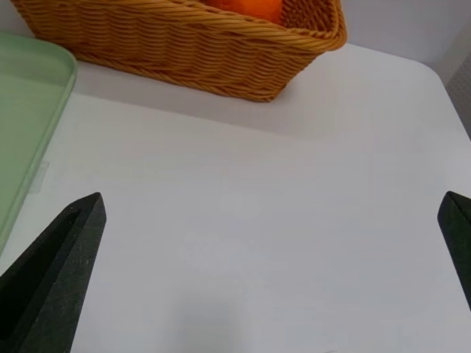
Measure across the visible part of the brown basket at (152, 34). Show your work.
Actual size ≈ 25.3 cm
Opposite edges: (48, 40), (345, 40)
Size in the image = 345 − 48 = 297 px
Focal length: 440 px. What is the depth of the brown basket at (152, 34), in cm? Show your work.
Depth = focal length × actual size ÷ size in the image = 440 × 25.3 ÷ 297 = 37.5 cm
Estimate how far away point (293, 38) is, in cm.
33.7
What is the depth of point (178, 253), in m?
0.294
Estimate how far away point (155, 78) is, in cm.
40.5
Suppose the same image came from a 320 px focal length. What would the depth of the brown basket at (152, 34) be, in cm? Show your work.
Depth = focal length × actual size ÷ size in the image = 320 × 25.3 ÷ 297 = 27.3 cm
